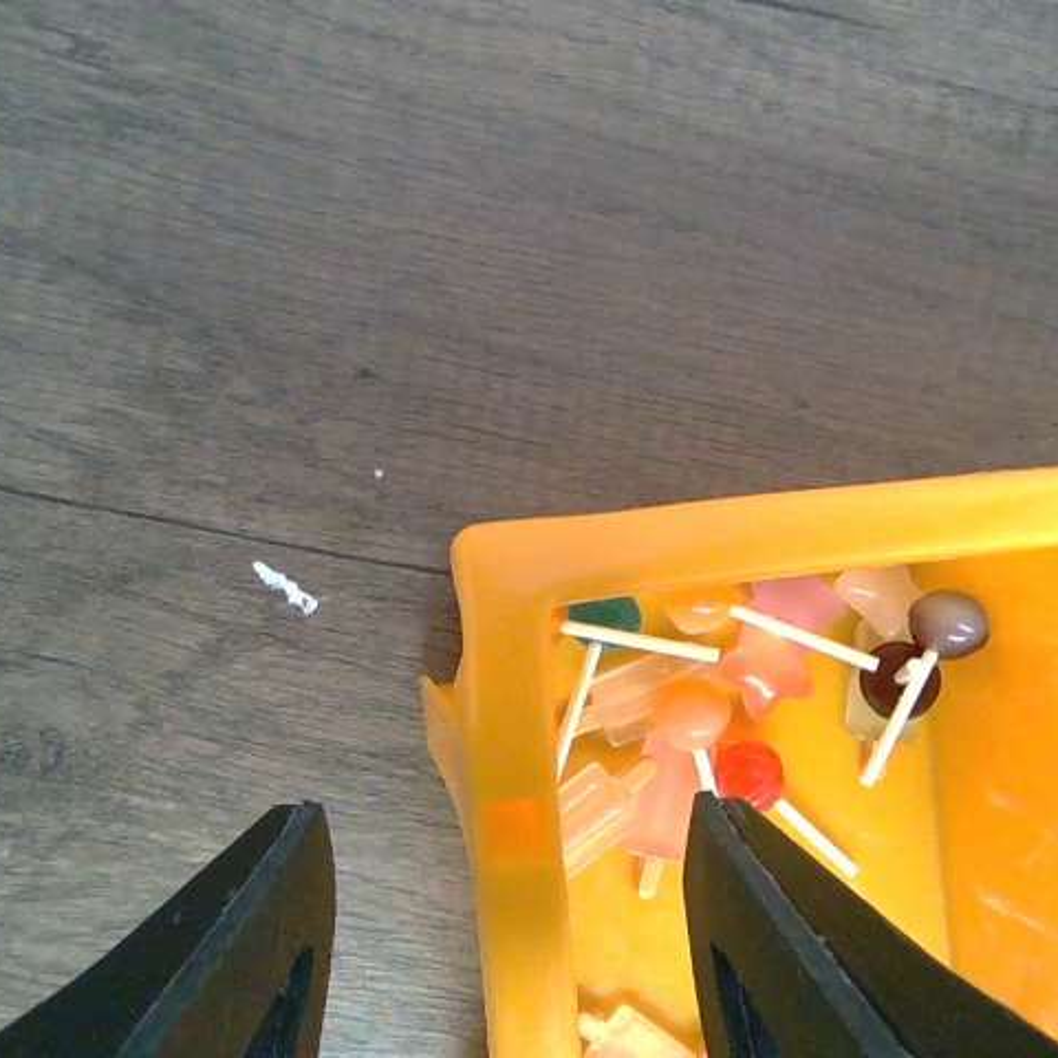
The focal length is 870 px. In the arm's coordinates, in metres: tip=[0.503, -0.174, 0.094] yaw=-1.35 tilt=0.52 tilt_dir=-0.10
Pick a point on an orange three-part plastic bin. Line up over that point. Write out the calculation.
Orange three-part plastic bin: at (1030, 843)
Spot straight below the gripper: (511, 850)
Offset right in the image ~ 0.111 m
Offset up in the image ~ -0.022 m
Image right, in the arm's axes = (cos(yaw), sin(yaw)) = (cos(-1.35), sin(-1.35)) = (0.219, -0.976)
Image up, in the arm's axes = (-sin(yaw), cos(yaw)) = (0.976, 0.219)
Move = offset right * image right + offset up * image up = 0.111 * (0.219, -0.976) + (-0.022) * (0.976, 0.219) = (0.003, -0.113) m
New position = tip + move = (0.503, -0.174) + (0.003, -0.113) = (0.506, -0.287) m
Length of the move = sqrt(0.003**2 + (-0.113)**2) = 0.113 m
Lined up to begin with (within 0.02 m)? 0.113 >= 0.02, so no
